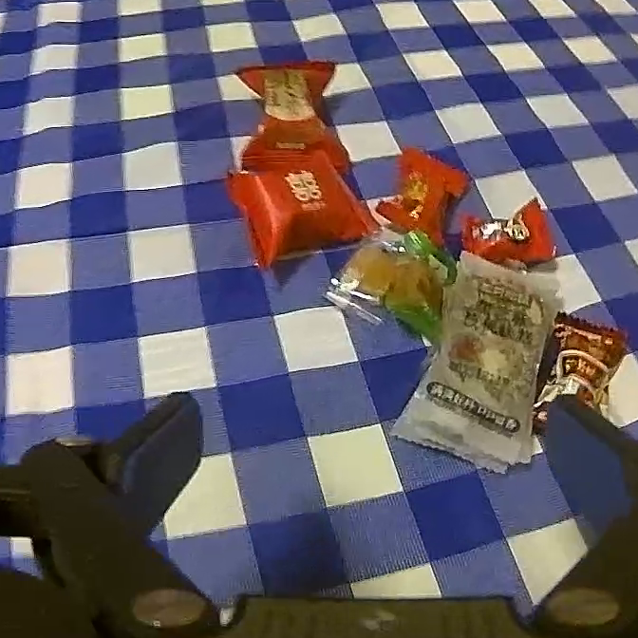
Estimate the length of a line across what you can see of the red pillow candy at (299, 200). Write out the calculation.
Physical size ≈ 3.4 cm
Edge pixels: (290, 169), (314, 247)
Size in pixels = √((314 − 290)² + (247 − 169)²) = 82 px
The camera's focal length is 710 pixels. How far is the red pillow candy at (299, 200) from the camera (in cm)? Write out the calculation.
Distance = focal length × physical size ÷ size in pixels = 710 × 3.4 ÷ 82 = 29.4 cm
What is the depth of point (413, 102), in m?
0.381
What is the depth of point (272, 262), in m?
0.281
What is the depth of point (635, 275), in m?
0.305
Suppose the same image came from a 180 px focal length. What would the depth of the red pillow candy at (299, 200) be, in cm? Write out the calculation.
Distance = focal length × physical size ÷ size in pixels = 180 × 3.4 ÷ 82 = 7.5 cm
